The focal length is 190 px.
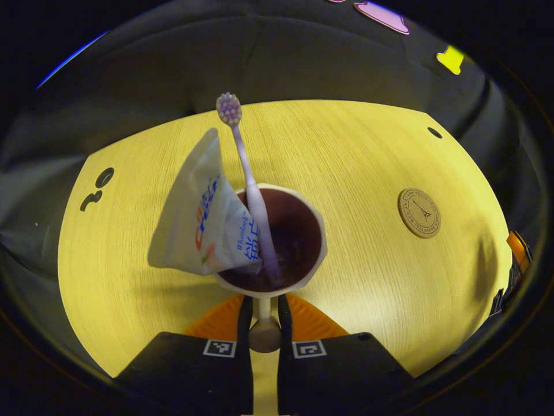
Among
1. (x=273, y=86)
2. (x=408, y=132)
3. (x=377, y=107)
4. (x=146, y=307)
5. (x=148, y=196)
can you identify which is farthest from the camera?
(x=377, y=107)

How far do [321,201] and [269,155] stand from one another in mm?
103

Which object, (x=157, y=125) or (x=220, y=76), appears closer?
(x=220, y=76)

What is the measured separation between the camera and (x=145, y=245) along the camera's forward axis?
181 mm

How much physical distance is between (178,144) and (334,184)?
258mm

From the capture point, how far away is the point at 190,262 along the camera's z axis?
0.053m

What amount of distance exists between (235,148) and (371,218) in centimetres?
21.9

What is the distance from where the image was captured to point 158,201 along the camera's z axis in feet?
0.691

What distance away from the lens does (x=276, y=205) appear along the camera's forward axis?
0.408ft

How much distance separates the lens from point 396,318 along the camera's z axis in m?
0.146

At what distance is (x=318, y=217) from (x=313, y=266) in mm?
32

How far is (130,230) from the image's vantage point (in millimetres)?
188

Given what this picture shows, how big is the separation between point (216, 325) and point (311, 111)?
0.382m

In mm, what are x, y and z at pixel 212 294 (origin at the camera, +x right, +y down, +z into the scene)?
(-65, 102, 163)

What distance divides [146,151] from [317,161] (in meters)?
0.291

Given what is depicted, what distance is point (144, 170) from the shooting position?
0.236 metres

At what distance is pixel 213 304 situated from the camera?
6.22 inches

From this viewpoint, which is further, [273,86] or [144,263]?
[273,86]

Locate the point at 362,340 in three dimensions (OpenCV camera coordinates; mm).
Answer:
(42, 70, 59)

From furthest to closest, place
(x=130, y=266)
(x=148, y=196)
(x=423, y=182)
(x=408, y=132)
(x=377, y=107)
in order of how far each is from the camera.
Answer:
(x=377, y=107)
(x=408, y=132)
(x=423, y=182)
(x=148, y=196)
(x=130, y=266)

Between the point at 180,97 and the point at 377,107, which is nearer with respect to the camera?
the point at 180,97

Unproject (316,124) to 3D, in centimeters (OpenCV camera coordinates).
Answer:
(7.1, -16.6, 29.1)

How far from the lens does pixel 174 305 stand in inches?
5.96
